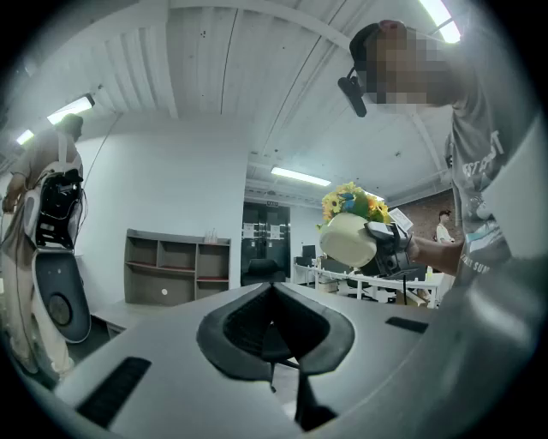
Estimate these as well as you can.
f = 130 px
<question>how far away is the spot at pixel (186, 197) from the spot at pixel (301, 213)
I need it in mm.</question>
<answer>about 3594 mm</answer>
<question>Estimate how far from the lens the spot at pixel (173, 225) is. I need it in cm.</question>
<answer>about 80 cm</answer>
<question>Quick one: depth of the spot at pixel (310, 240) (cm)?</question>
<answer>about 401 cm</answer>
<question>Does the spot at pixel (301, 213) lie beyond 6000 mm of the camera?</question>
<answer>no</answer>
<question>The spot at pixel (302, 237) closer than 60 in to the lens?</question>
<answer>no</answer>
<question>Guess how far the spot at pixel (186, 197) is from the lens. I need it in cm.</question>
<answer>about 87 cm</answer>
